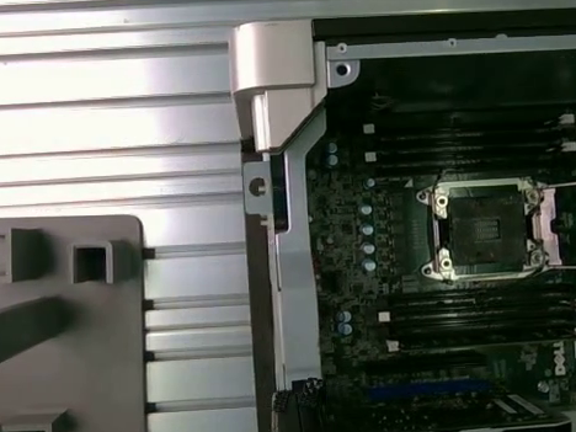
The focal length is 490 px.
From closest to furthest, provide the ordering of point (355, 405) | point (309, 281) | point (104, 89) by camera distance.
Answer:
point (309, 281) < point (355, 405) < point (104, 89)

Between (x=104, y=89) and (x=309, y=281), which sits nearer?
(x=309, y=281)

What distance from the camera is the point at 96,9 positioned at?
37.9 cm

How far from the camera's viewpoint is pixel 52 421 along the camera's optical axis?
0.341m

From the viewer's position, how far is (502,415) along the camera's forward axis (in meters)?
0.309

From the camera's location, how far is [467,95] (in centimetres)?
32.8

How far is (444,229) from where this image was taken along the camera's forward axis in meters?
0.368

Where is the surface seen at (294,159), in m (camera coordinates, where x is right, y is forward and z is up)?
(0.003, 0.229, 0.026)

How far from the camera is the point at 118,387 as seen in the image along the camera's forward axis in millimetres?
364

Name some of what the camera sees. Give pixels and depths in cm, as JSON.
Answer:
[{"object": "socket", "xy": [485, 227], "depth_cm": 37.1}]

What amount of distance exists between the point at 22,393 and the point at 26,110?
0.219 meters

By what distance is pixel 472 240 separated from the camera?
370 millimetres

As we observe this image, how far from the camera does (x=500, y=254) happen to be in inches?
14.60

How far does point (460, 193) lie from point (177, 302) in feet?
0.757

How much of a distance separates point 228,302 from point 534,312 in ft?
0.758

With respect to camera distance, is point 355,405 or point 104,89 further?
point 104,89

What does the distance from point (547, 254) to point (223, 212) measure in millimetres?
246

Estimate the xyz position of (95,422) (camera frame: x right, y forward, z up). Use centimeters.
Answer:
(-14.7, 36.1, -15.8)
